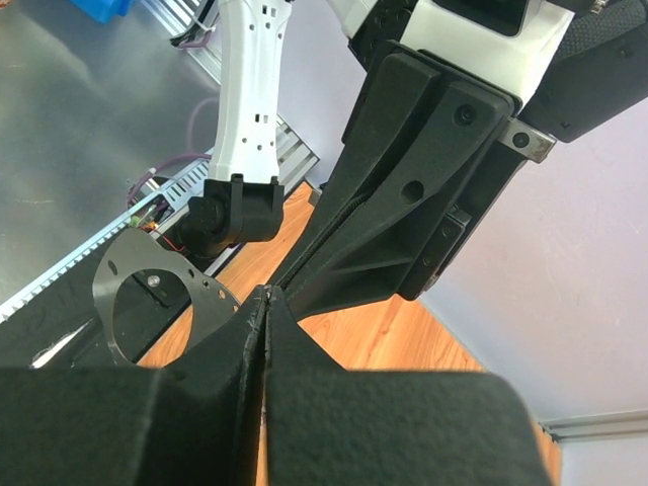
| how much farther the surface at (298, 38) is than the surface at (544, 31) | 51 centimeters |
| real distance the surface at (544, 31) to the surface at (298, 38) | 57 centimeters |
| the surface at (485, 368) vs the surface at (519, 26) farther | The surface at (485, 368) |
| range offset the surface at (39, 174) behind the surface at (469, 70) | 28 centimeters |
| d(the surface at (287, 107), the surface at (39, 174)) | 41 centimeters |
